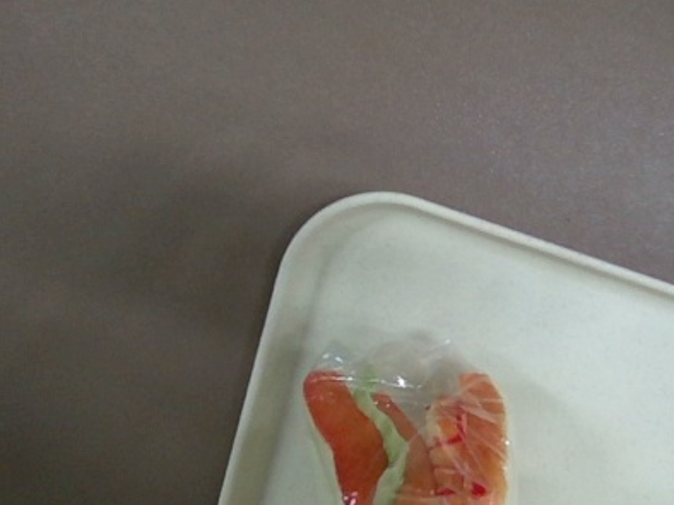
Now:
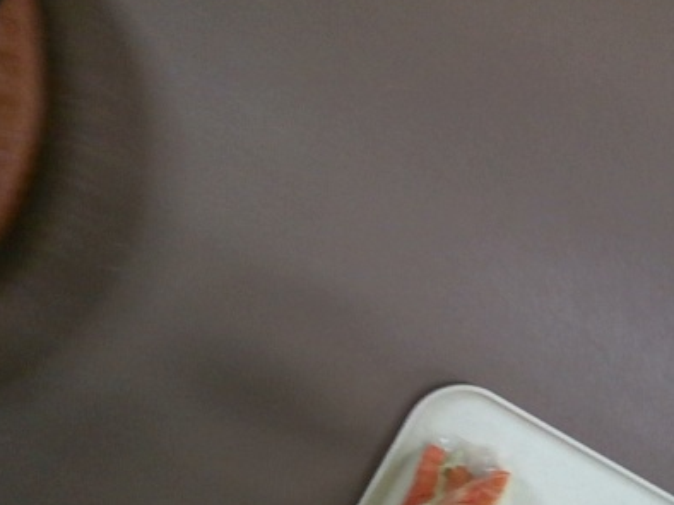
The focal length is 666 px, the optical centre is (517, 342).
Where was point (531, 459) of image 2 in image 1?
[505, 299]
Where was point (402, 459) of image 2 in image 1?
[288, 344]
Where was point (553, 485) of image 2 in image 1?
[552, 335]
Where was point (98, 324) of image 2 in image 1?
out of view
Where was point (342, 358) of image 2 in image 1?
[136, 192]
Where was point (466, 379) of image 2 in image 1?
[361, 183]
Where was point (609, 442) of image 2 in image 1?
[635, 243]
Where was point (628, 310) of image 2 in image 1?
out of view
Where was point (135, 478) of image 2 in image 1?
out of view
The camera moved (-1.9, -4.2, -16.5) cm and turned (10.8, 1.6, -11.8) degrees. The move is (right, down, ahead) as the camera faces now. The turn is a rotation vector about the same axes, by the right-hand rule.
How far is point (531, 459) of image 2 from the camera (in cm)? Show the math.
Same point in image 1: (505, 299)
Lens distortion: small
Without the rotation = (505, 299) rotated by (-10.8, -1.6, 11.8) degrees = (482, 421)
Parallax in x = 482 - 531 = -49 px
Pixels from centre = 482 - 517 = -35 px
Depth = (focal length · move right - pixels from centre · move ahead) / parallax = (666 · (-1.9) - (-35) · (-16.5)) / (-49) = (-1265.4 - 577.5) / (-49) = -1842.9 / (-49) = 37.6 cm
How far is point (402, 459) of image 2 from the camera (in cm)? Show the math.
Same point in image 1: (288, 344)
Lens distortion: small
Without the rotation = (288, 344) rotated by (-10.8, -1.6, 11.8) degrees = (256, 420)
Parallax in x = 256 - 402 = -146 px
Pixels from centre = 256 - 517 = -261 px
Depth = (focal length · move right - pixels from centre · move ahead) / parallax = (666 · (-1.9) - (-261) · (-16.5)) / (-146) = (-1265.4 - 4306.5) / (-146) = -5571.9 / (-146) = 38.2 cm
